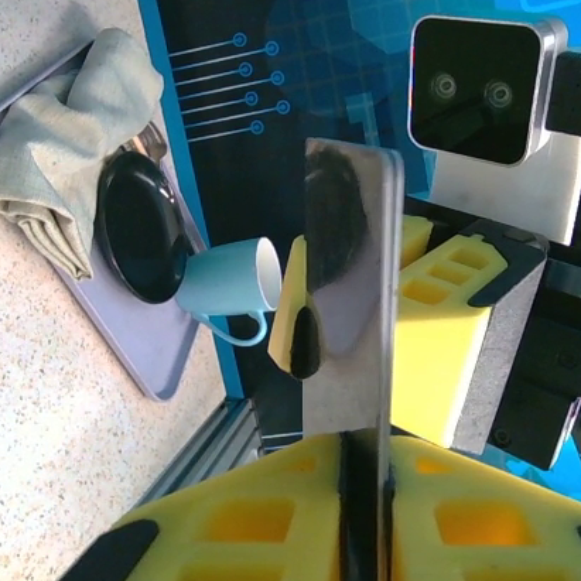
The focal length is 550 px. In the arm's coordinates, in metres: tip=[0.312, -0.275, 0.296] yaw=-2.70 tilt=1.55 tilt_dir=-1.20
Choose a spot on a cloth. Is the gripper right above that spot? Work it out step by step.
Cloth: at (58, 133)
Going straight down, the gripper lands: left of the image
Error right in the image ≈ -0.001 m
Error up in the image ≈ 0.329 m
Image right, in the arm's axes = (cos(yaw), sin(yaw)) = (cos(-2.70), sin(-2.70)) = (-0.904, -0.427)
Image up, in the arm's axes = (-sin(yaw), cos(yaw)) = (0.427, -0.904)
Move = error right × image right + error up × image up = -0.001 × (-0.904, -0.427) + 0.329 × (0.427, -0.904) = (0.141, -0.297) m
Goal = tip + move = (0.312, -0.275) + (0.141, -0.297) = (0.453, -0.572) m
Length of the move = √(0.141² + (-0.297)²) = 0.329 m
Lined up (within 0.02 m)? 0.329 ≥ 0.02, so no
